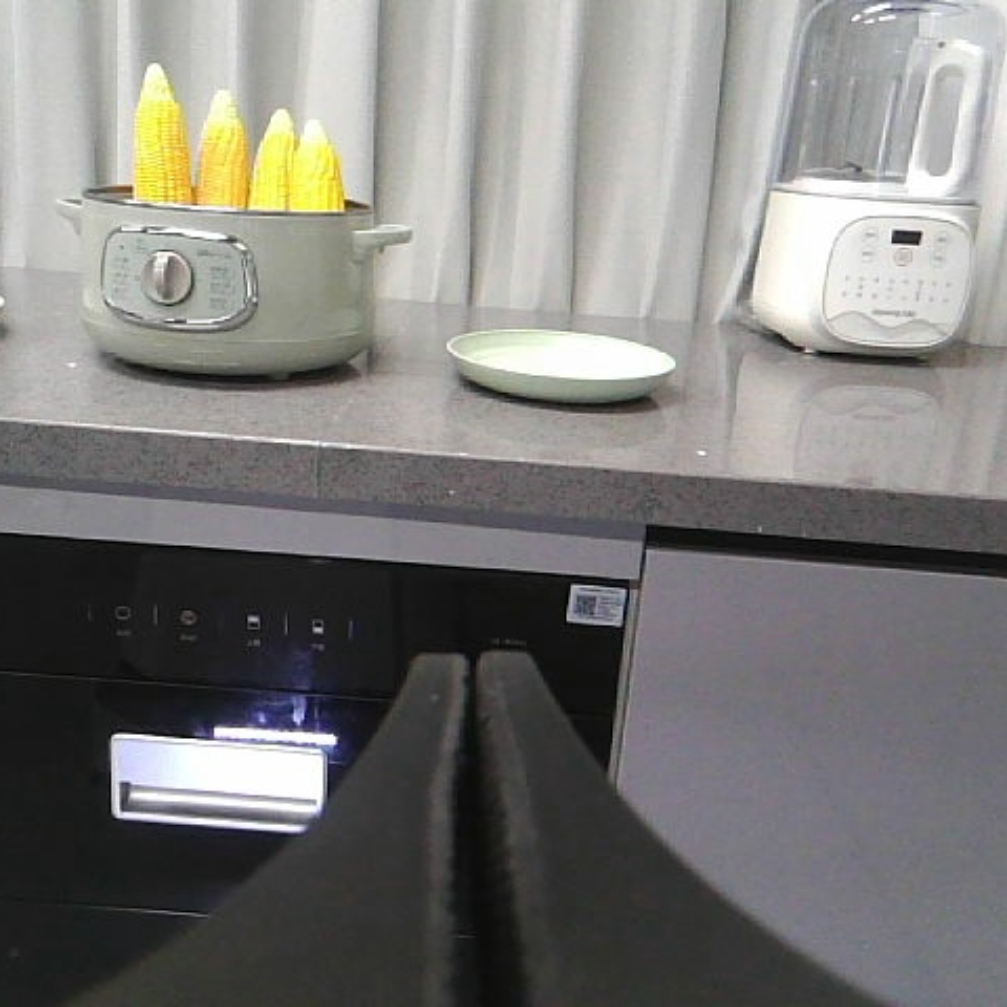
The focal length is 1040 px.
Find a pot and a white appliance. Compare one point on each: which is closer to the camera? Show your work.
Pot: at (189, 288), depth ≈ 78.4 cm
White appliance: at (865, 263), depth ≈ 107.5 cm
Comparison: 78.4 < 107.5
Answer: pot
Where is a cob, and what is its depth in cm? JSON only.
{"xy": [162, 173], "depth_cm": 90.4}
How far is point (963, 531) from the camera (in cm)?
70.7
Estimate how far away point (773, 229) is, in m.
1.176
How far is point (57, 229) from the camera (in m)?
1.321
